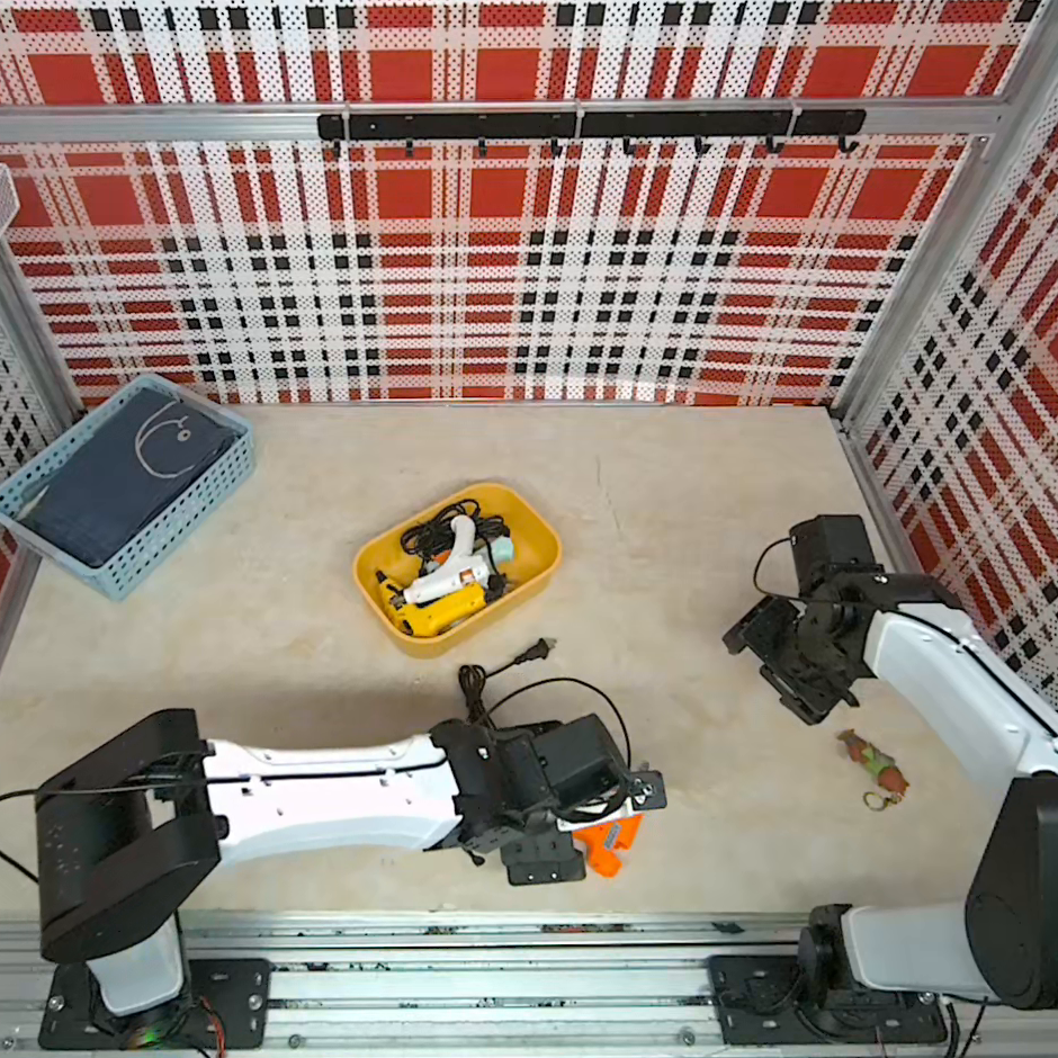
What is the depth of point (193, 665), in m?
0.981
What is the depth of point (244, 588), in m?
1.054
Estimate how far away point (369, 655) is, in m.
0.979
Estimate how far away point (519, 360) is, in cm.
124.7
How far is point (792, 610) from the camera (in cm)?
81.1
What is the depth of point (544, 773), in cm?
61.1
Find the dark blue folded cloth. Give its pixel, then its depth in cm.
(155, 442), 109.3 cm
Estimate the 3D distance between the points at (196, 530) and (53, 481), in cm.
19.7
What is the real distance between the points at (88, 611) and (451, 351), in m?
0.620
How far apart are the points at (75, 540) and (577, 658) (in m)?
0.625
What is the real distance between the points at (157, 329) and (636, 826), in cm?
89.6
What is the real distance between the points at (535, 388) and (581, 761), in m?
0.763
